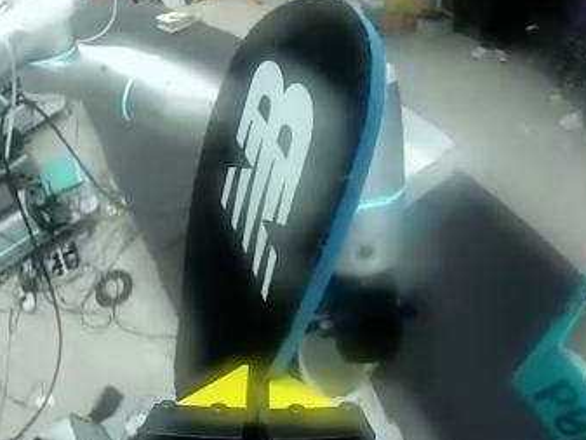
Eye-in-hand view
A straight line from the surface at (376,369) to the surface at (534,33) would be 4.12m long.
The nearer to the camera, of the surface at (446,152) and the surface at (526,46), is the surface at (446,152).
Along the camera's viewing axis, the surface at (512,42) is 3.09m out.
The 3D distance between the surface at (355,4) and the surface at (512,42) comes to 1.87m.
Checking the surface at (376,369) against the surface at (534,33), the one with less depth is the surface at (376,369).
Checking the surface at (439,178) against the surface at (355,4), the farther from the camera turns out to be the surface at (355,4).
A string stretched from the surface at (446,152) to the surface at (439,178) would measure 0.07m.
